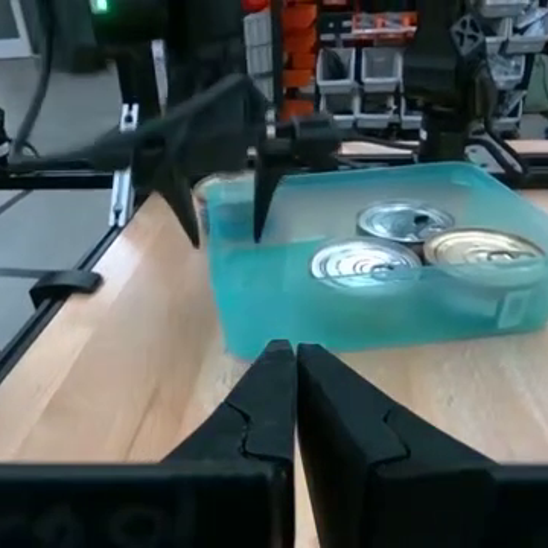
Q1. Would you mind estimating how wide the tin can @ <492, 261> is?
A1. 8 centimeters.

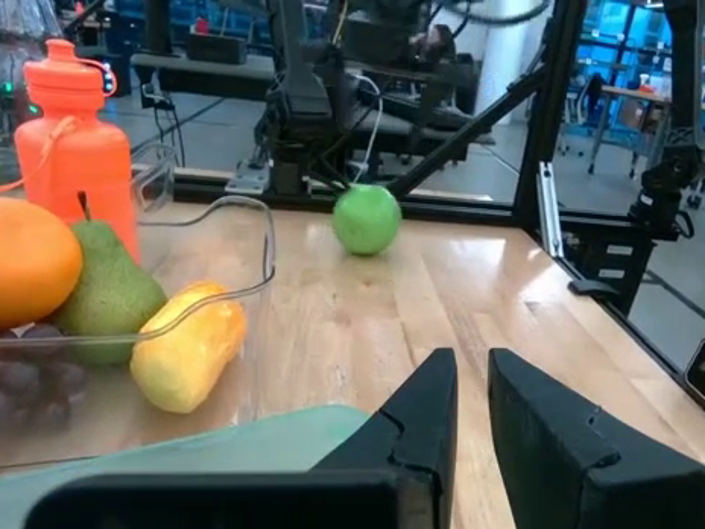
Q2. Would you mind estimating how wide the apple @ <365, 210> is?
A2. 8 centimeters.

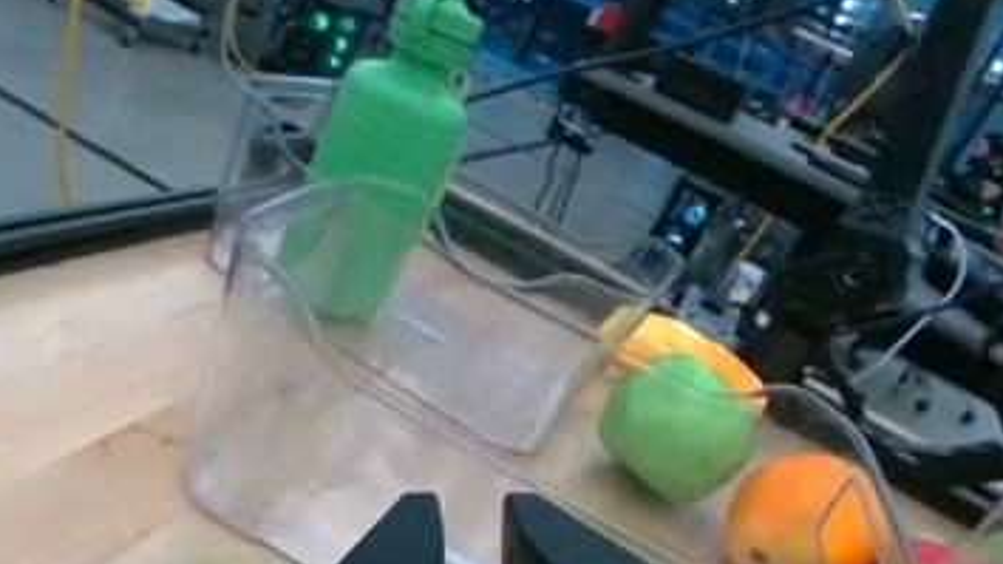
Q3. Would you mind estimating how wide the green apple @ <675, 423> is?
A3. 8 centimeters.

